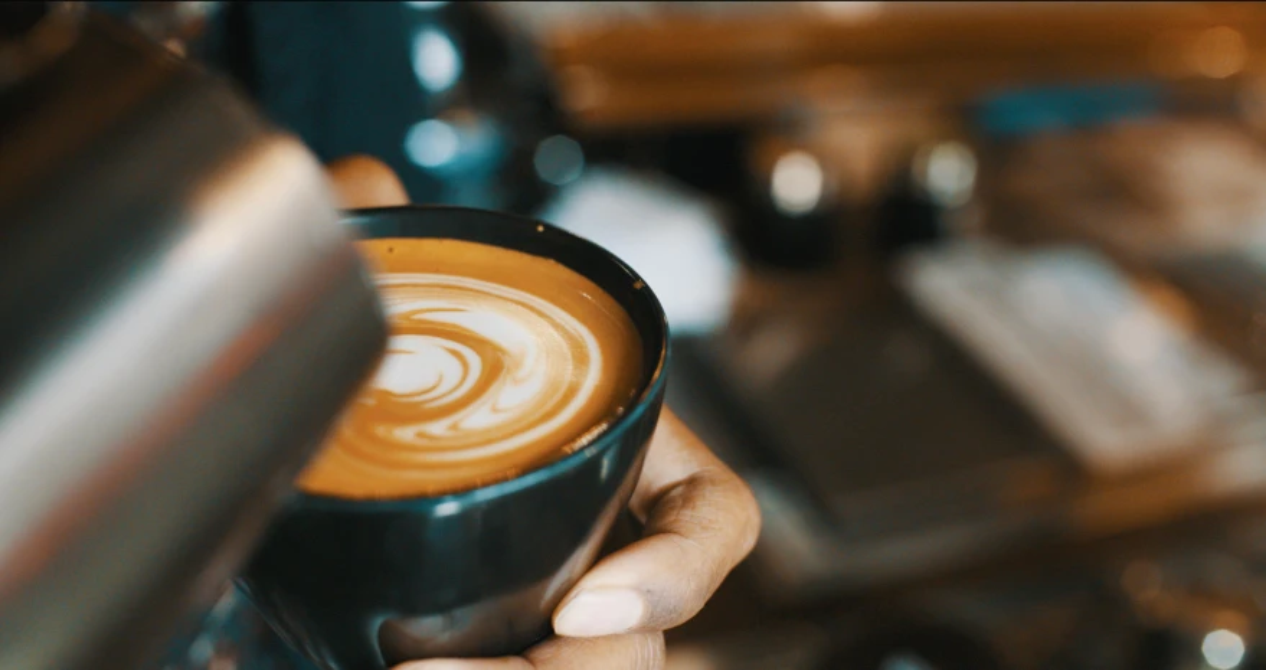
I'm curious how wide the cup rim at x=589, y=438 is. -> Something like 7.2 cm.
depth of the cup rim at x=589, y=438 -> 34.9 cm or so.
